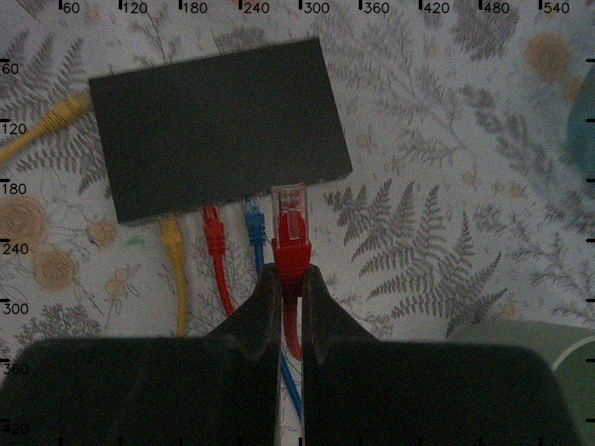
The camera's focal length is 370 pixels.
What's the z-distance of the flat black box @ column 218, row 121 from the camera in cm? Roughly 24.3 cm.
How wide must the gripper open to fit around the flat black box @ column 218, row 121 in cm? Roughly 10.0 cm.
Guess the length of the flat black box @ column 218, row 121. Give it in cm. Roughly 15.6 cm.
